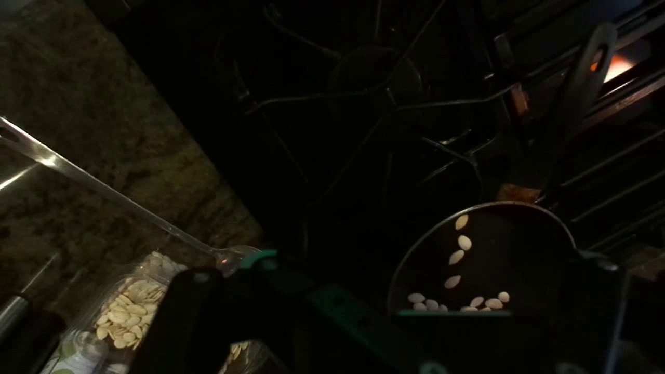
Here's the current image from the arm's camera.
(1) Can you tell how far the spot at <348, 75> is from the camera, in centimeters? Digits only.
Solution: 35.0
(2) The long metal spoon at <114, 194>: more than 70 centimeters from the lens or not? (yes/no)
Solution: no
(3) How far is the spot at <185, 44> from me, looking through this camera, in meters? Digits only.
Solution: 0.344
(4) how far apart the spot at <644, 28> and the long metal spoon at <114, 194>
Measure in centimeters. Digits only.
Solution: 55.7
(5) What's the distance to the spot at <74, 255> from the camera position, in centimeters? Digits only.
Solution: 40.7
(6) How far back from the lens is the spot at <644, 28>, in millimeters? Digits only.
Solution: 380
